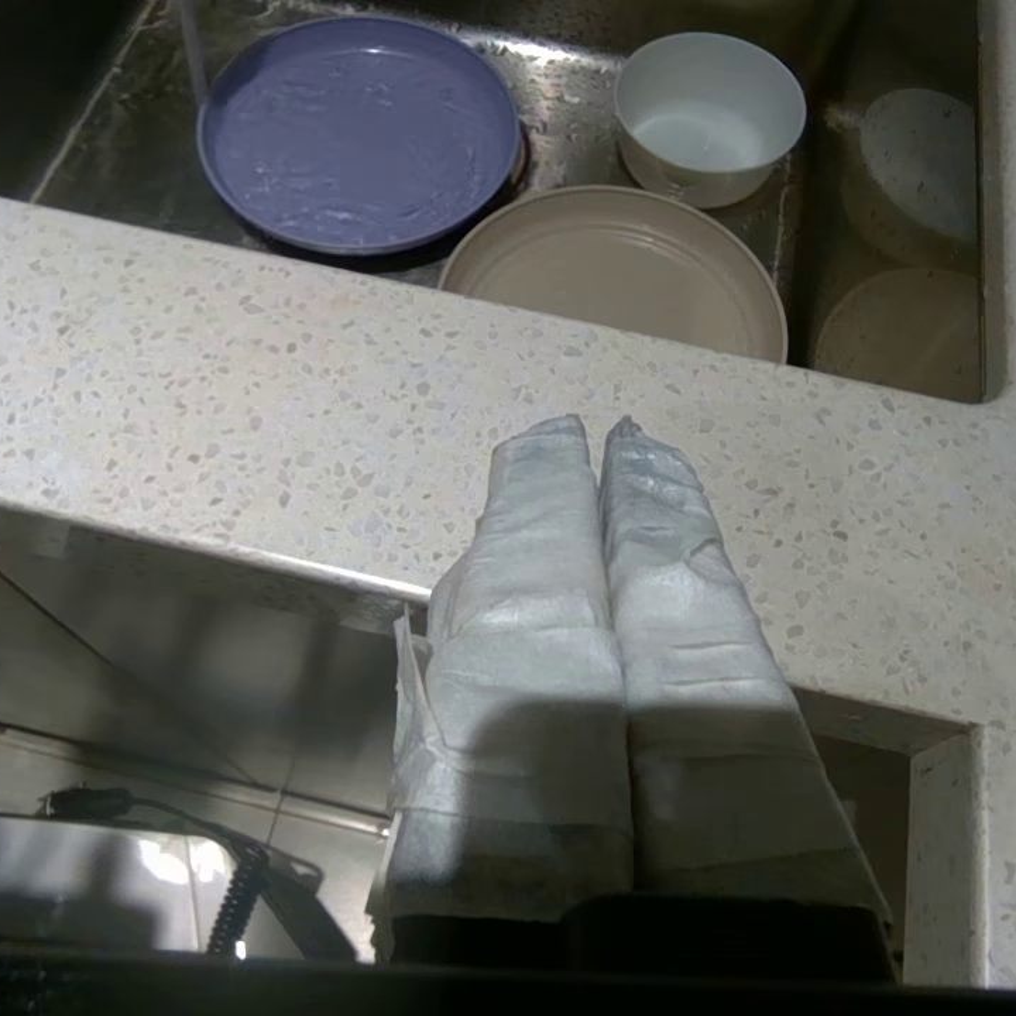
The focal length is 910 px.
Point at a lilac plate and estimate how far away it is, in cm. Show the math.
Location: (360, 134)
Edge pixels: (198, 136), (519, 136)
Apparent size = 519 − 198 = 321 px
Real size ≈ 19.9 cm
Distance from the camera = focal length × real size ÷ apparent size = 910 × 19.9 ÷ 321 = 56.4 cm
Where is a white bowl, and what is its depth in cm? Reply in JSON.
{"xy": [707, 119], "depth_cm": 60.0}
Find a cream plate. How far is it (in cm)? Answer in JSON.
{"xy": [614, 267], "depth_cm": 54.6}
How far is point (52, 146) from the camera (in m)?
0.567
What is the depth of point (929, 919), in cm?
22.0
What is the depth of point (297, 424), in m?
0.252
